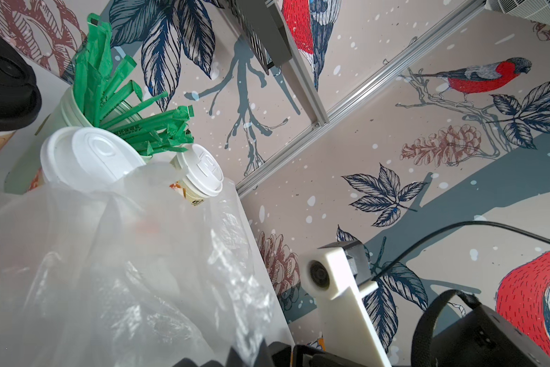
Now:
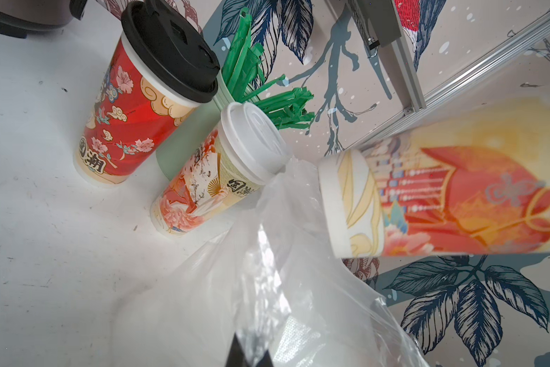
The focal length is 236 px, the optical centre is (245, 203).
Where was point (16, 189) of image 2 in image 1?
out of view
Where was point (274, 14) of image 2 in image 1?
[171, 26]
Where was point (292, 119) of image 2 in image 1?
[164, 143]
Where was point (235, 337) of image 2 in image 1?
moved
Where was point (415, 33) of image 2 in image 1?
[311, 55]
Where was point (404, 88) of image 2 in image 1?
[308, 104]
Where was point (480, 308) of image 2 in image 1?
[380, 301]
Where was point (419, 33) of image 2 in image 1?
[315, 56]
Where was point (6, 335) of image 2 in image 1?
out of view
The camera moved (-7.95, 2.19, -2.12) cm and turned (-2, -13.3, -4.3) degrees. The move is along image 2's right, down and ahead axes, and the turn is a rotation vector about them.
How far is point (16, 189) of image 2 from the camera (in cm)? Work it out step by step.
Same point in image 1: out of view, so can't triangulate
Depth by eye ≈ 21.8 cm
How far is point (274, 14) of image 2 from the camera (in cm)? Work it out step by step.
Same point in image 1: (171, 26)
Lens distortion: small, but non-square pixels can throw off triangulation
Depth by eye ≈ 54.9 cm
